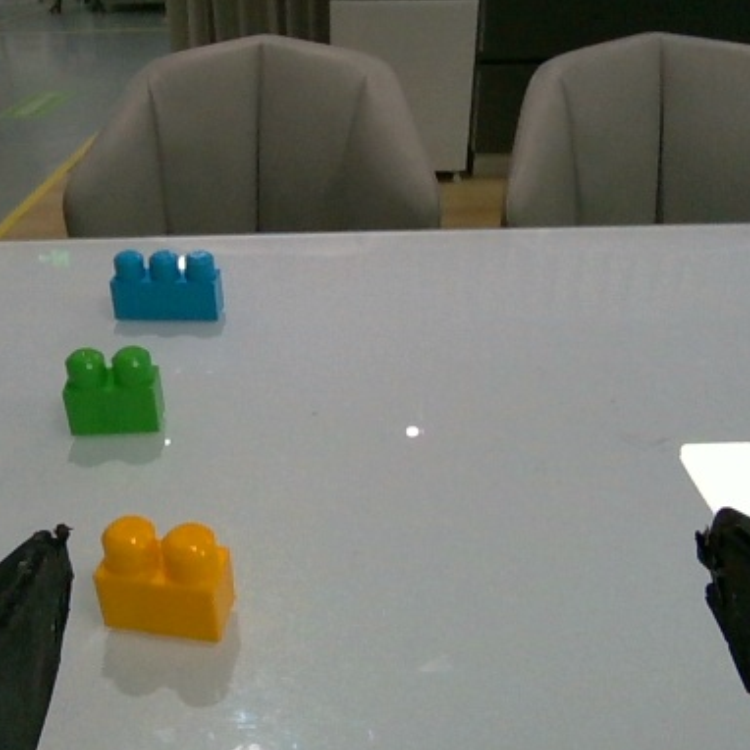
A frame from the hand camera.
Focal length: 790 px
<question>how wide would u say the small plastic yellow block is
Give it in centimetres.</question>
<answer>Approx. 6.7 cm.</answer>
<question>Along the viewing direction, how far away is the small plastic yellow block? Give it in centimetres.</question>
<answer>Approx. 38.4 cm.</answer>
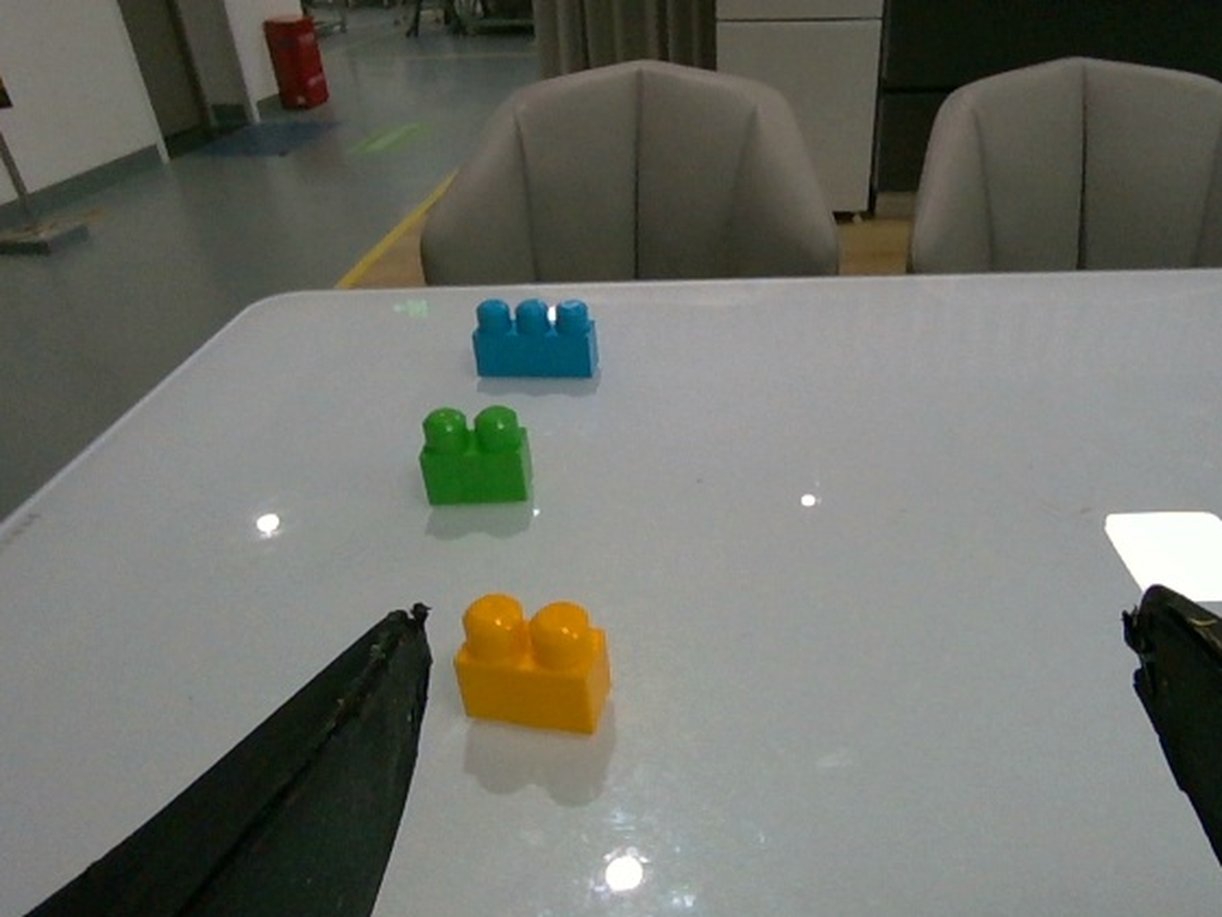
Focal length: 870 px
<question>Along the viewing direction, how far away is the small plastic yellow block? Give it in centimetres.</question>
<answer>Approx. 38.4 cm.</answer>
